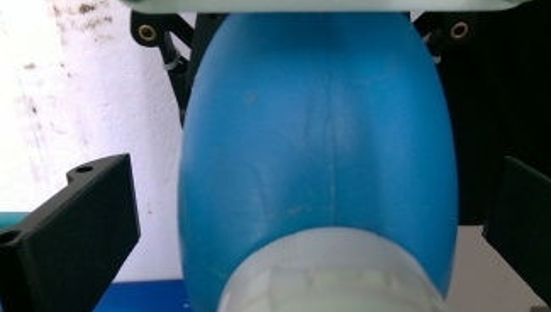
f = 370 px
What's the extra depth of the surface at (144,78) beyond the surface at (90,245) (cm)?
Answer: 19.2
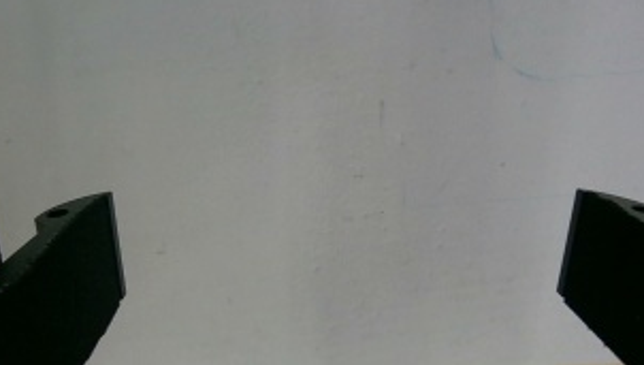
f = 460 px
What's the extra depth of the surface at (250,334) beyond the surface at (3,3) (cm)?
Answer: 6.0
